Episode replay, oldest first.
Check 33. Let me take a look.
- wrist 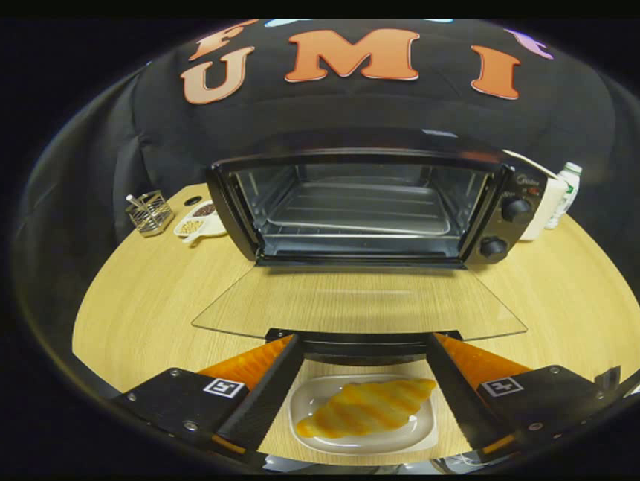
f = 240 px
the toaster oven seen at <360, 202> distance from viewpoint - 35.1 cm
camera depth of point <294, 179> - 43.2 cm
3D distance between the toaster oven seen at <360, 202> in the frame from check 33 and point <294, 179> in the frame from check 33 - 14.8 cm
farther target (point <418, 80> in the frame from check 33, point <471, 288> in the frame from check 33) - point <418, 80> in the frame from check 33
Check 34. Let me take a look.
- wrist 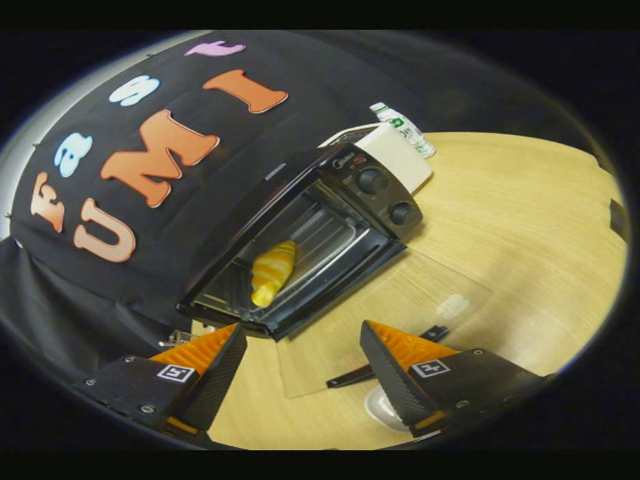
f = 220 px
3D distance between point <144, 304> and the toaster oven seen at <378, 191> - 107.1 cm
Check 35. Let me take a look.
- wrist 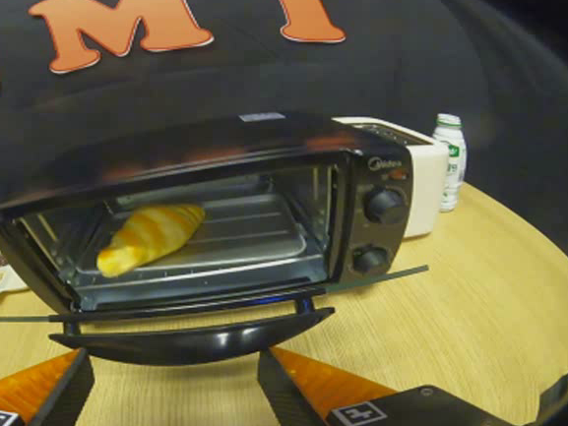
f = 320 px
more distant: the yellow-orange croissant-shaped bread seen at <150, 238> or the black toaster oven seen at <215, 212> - the black toaster oven
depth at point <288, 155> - 24.8 cm
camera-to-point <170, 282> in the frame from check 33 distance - 36.4 cm
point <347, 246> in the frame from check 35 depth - 28.3 cm
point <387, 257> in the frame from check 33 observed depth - 29.5 cm
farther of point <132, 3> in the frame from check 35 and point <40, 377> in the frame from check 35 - point <132, 3> in the frame from check 35
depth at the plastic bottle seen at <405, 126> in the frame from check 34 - 36.7 cm
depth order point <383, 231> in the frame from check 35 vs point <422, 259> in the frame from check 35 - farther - point <422, 259> in the frame from check 35
